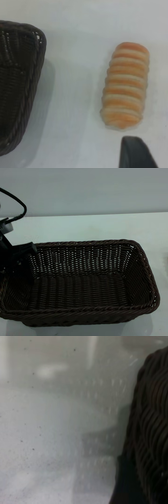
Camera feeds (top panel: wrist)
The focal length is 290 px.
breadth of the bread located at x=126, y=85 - 6.2 centimetres
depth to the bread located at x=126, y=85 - 43.6 centimetres
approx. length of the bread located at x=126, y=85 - 14.4 centimetres
